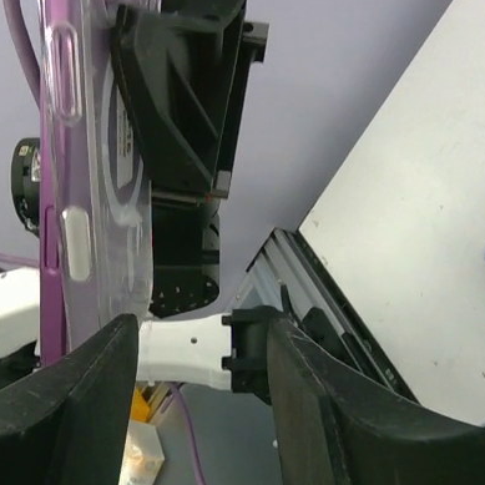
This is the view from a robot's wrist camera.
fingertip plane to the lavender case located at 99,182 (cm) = 1.4
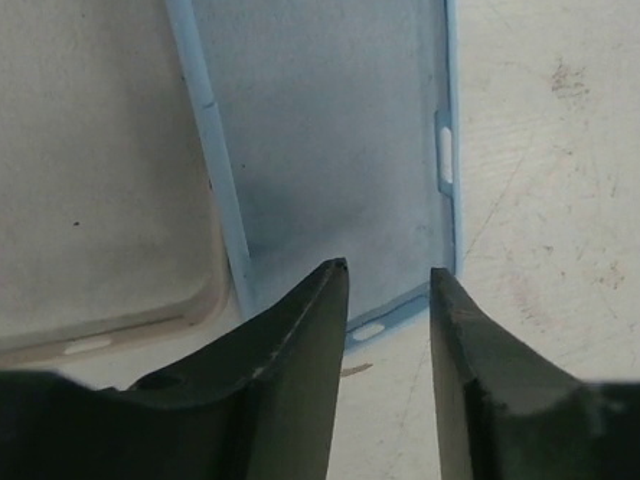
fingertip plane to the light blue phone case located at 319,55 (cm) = 5.5
